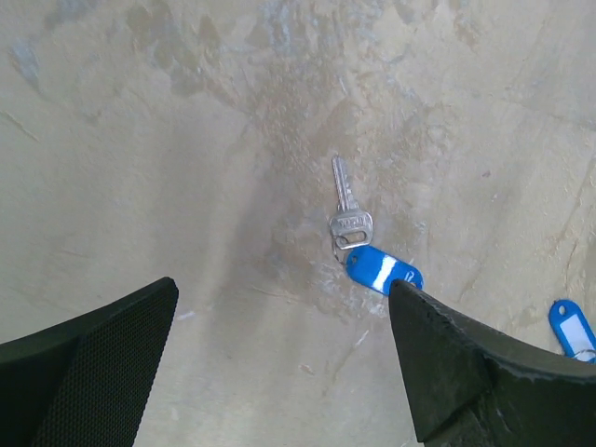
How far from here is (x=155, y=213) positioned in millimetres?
196

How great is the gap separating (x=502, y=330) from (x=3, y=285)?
281 millimetres

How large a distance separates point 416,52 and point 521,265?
0.15 m

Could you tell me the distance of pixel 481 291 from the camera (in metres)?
0.22

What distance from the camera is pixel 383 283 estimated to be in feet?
0.68

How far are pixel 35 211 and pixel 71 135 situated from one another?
0.04 meters

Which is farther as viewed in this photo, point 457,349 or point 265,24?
point 265,24

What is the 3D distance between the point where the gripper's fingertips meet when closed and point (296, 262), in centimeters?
5.7

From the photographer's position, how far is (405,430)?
0.21 meters

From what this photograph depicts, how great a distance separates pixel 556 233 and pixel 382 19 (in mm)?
173

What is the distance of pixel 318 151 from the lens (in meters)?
0.21

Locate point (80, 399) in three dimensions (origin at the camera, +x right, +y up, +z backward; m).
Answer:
(-0.051, -0.039, -0.082)

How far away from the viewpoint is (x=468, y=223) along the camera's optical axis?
0.724ft

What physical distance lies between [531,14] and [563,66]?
0.04 metres

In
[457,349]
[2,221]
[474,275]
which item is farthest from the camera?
[474,275]

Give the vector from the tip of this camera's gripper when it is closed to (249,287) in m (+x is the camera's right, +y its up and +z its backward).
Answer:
(-0.021, -0.009, -0.053)

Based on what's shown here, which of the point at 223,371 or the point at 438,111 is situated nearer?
the point at 223,371

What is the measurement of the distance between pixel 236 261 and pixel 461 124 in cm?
16.0

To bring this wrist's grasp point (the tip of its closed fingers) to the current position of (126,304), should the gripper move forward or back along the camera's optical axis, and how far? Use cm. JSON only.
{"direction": "back", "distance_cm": 4.2}

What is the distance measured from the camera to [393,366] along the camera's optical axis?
21.0 cm

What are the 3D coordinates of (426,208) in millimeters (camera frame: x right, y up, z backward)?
(75, 11, -217)

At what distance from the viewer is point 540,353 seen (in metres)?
0.08

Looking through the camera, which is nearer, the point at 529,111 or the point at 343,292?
the point at 343,292

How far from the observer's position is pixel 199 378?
195mm

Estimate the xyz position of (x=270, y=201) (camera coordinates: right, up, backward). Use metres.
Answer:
(-0.018, 0.014, -0.205)

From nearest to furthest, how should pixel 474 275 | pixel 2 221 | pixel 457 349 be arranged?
pixel 457 349
pixel 2 221
pixel 474 275

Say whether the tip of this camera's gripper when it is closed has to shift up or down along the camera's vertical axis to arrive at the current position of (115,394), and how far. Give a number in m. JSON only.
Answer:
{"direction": "down", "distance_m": 0.021}
